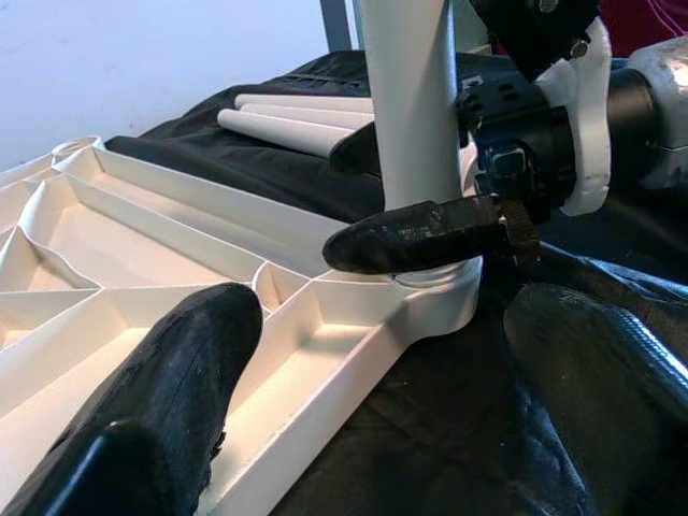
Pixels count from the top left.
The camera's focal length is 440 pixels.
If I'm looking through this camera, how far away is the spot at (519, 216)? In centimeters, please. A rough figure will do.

16 cm

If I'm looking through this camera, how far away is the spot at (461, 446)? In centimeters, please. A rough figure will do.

16 cm

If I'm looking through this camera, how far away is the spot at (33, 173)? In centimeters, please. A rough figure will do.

47 cm

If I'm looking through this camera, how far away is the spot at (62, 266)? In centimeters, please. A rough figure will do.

31 cm

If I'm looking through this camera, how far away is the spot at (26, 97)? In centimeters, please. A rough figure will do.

57 cm

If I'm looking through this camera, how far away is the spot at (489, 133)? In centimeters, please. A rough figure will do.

17 cm

